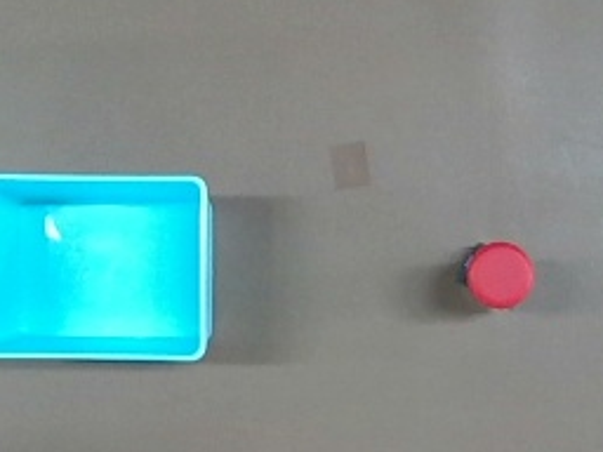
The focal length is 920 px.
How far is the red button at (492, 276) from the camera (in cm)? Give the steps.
Actual size ≈ 3.9 cm
Edge pixels: (465, 276), (533, 276)
Size in pixels = 533 - 465 = 68 px
Distance = focal length * actual size / size in pixels = 920 * 3.9 / 68 = 52.8 cm
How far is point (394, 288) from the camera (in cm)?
60.4
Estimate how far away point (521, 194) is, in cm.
60.0
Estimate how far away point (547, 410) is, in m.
0.608
